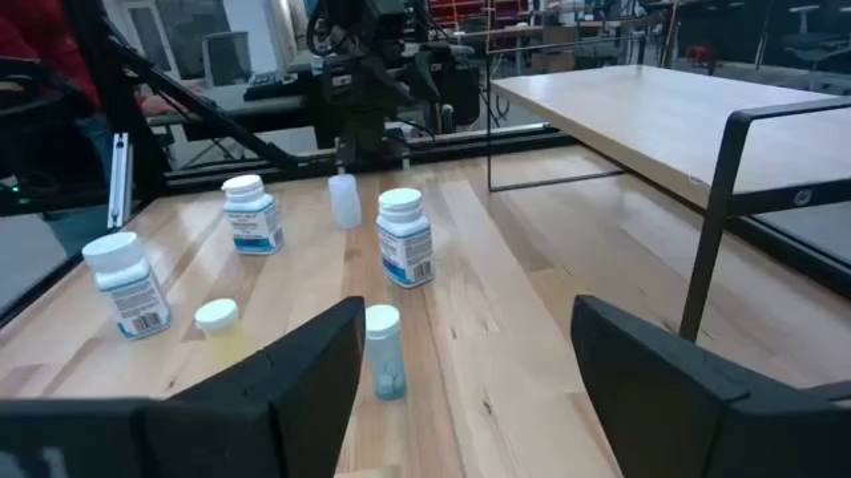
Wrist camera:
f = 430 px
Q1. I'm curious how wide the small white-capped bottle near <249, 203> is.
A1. 5.1 centimetres

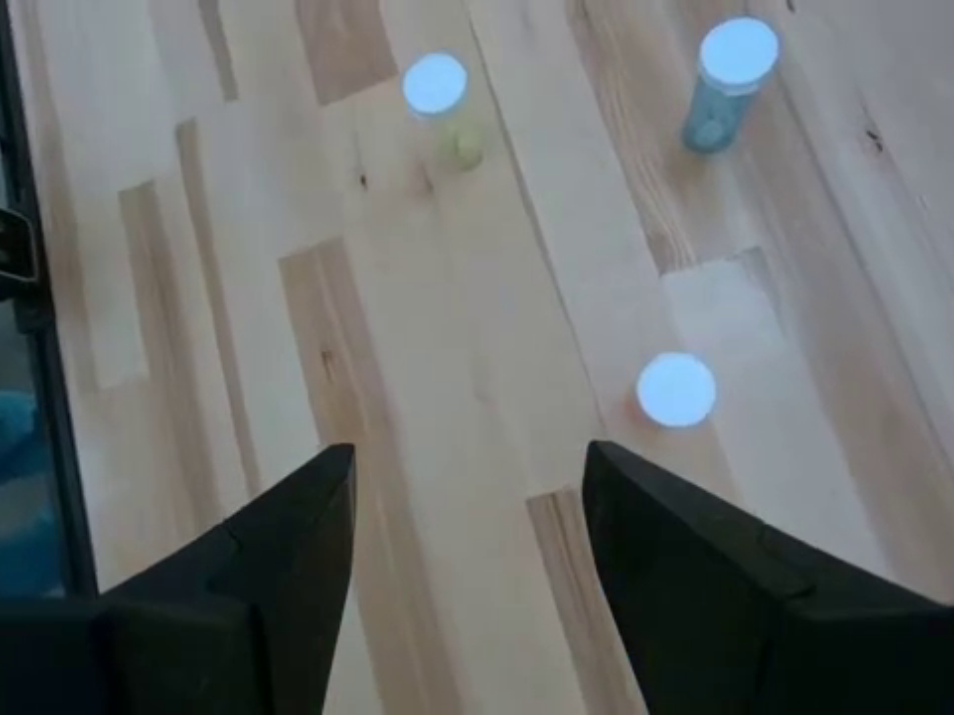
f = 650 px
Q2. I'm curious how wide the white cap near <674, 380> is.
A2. 2.6 centimetres

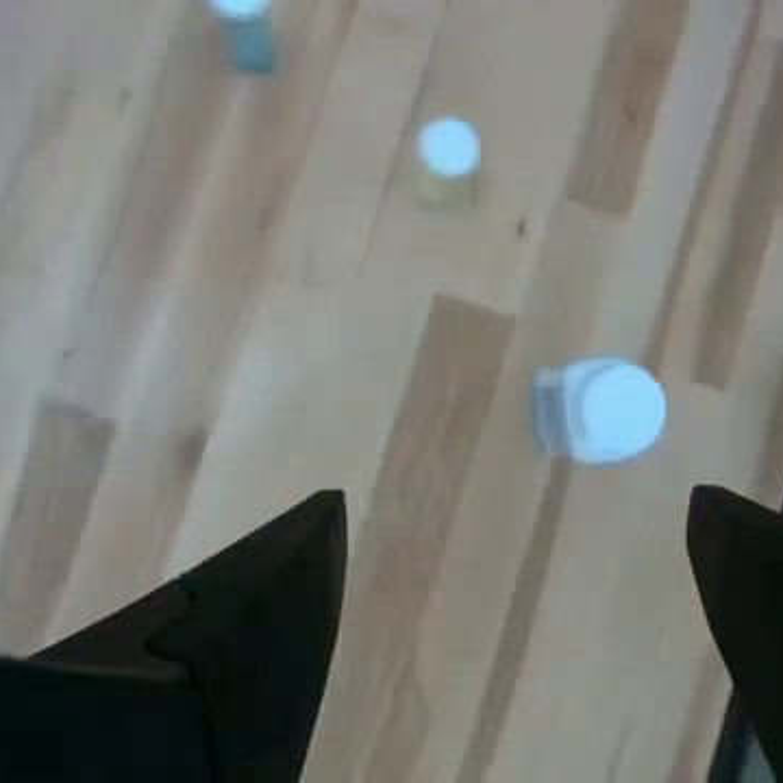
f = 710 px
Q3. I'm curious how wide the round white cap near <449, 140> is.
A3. 2.8 centimetres

